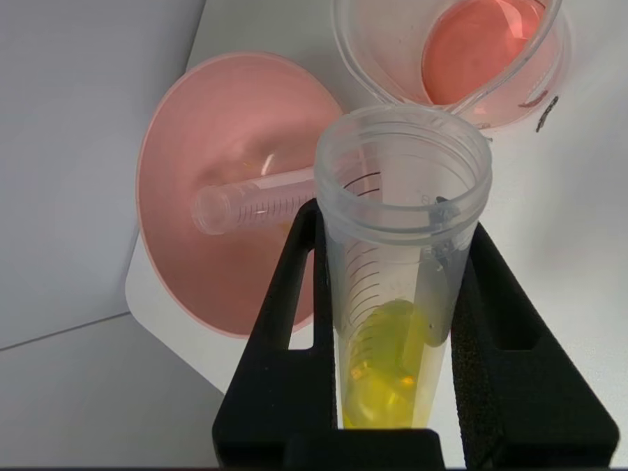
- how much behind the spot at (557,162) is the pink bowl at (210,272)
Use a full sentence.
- The distance from the camera to the pink bowl at (210,272) minus the distance to the spot at (557,162) comes out to 5.4 centimetres.
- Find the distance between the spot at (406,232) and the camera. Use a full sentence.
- The estimated depth of the spot at (406,232) from the camera is 8.9 centimetres.
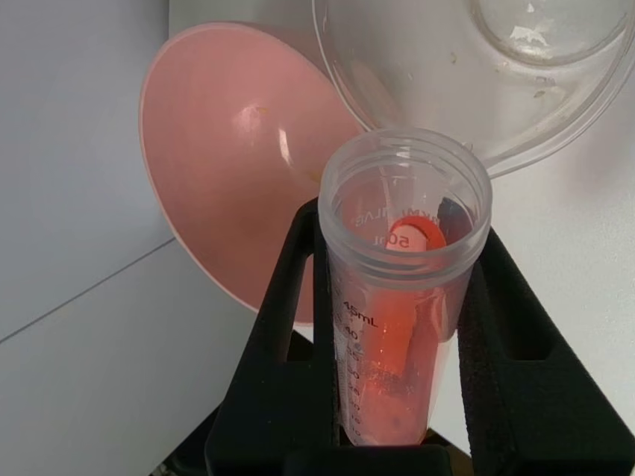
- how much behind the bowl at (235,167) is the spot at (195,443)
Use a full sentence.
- The distance from the camera to the spot at (195,443) minus the distance to the bowl at (235,167) comes out to 50.8 centimetres.
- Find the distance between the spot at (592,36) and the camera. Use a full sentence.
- The estimated depth of the spot at (592,36) from the camera is 18.3 centimetres.
